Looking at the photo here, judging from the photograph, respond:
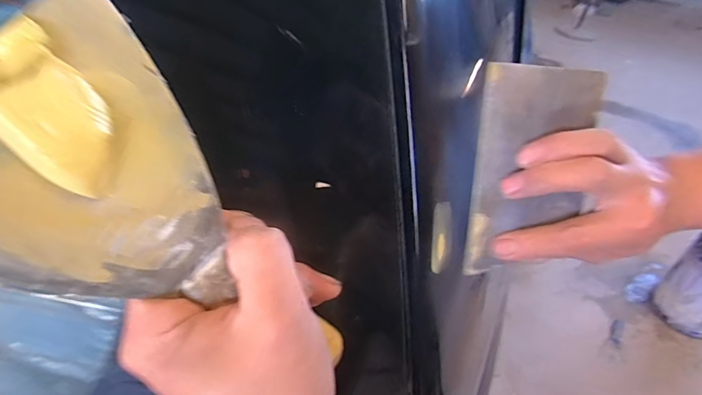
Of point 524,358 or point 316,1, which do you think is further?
point 524,358

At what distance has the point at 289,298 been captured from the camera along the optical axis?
17.1cm

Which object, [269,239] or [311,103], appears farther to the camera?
[311,103]

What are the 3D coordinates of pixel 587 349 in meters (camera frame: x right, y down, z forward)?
(0.875, 0.563, 1.599)

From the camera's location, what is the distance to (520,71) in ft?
0.83

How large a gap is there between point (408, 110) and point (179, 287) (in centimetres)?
14.2

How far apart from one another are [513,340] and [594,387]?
0.948ft

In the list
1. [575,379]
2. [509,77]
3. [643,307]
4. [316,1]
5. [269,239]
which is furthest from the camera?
[643,307]

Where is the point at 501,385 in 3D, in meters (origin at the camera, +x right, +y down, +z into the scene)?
(0.503, 0.630, 1.443)

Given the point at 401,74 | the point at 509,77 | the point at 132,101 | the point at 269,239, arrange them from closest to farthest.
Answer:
1. the point at 132,101
2. the point at 269,239
3. the point at 401,74
4. the point at 509,77

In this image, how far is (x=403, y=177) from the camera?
0.782 ft

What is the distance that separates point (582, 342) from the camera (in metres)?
1.61

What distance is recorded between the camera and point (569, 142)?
0.25 m

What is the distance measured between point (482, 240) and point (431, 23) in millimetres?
135

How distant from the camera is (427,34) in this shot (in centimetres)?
23.2

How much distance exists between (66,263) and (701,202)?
38.5 centimetres

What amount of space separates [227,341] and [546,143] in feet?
0.67

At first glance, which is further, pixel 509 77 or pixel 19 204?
pixel 509 77

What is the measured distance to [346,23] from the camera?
34.9 centimetres

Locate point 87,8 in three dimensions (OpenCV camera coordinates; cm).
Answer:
(-8.2, -5.9, 13.4)

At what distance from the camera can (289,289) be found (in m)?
0.17

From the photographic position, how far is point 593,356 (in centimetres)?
157.6
